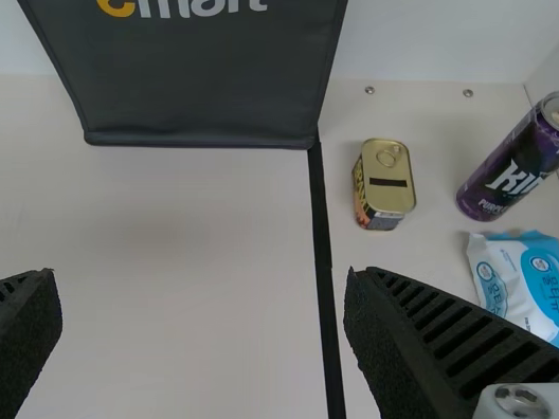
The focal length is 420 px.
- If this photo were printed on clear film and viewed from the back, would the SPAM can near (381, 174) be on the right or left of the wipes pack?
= right
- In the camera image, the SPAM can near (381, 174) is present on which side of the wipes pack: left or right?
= left
